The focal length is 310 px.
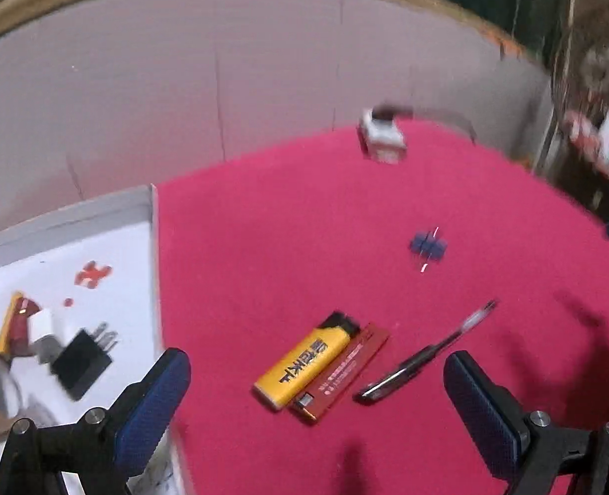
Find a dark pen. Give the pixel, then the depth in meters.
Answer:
(424, 353), 0.186 meters

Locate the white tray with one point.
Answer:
(154, 253)

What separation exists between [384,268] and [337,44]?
0.349m

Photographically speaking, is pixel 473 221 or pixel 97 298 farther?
pixel 473 221

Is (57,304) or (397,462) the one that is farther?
(57,304)

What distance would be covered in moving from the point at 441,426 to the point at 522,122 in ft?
4.990

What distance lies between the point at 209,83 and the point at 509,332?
0.405m

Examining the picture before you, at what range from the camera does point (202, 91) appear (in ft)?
1.047

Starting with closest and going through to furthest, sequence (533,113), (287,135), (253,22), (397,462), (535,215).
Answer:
(397,462) → (253,22) → (535,215) → (287,135) → (533,113)

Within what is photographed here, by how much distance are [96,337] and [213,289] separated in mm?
104

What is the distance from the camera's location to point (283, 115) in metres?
0.411

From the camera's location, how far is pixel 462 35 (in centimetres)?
52.8

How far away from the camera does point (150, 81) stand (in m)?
0.273

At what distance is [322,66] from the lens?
1.298 feet

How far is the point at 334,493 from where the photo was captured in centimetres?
12.7

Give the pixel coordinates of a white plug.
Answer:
(45,326)

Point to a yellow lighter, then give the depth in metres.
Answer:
(304, 368), 0.174 metres

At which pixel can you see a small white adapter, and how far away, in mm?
[383,141], 399 mm

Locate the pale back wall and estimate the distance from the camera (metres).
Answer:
(220, 69), 0.316 metres

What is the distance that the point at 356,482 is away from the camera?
0.432ft

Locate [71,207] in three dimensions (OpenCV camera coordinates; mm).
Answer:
(-240, -45, 247)

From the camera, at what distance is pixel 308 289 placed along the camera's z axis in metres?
0.236

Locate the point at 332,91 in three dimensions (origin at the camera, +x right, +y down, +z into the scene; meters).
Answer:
(0.042, -0.244, 0.435)
